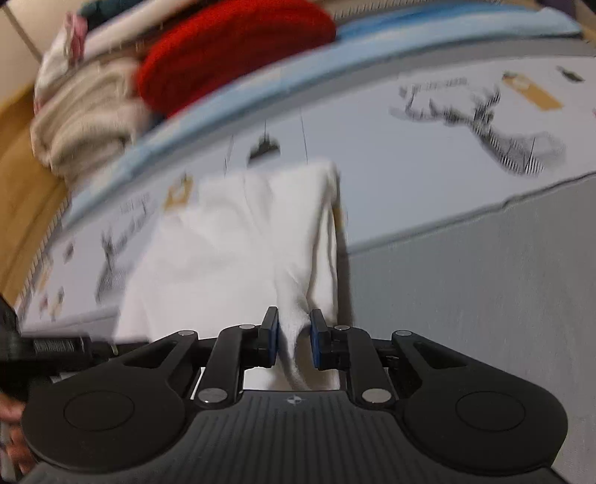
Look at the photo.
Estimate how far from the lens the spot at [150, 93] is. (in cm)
63.4cm.
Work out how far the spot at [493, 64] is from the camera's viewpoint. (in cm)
33.2cm.
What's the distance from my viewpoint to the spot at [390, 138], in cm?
31.8cm.
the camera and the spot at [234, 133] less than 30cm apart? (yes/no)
No.
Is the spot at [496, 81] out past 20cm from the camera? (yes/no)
Yes.
